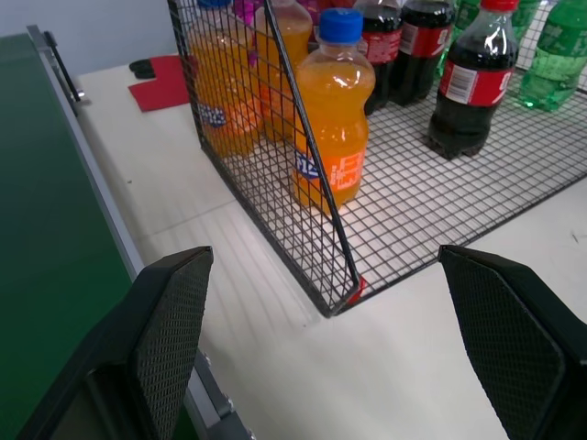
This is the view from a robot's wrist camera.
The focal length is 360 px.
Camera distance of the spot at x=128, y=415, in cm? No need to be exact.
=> Roughly 6 centimeters
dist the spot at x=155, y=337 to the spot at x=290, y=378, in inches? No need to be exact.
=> Roughly 7 inches
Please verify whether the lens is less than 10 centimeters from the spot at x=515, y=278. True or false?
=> True
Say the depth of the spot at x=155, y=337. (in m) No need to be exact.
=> Roughly 0.07 meters
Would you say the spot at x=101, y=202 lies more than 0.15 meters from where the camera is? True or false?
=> True
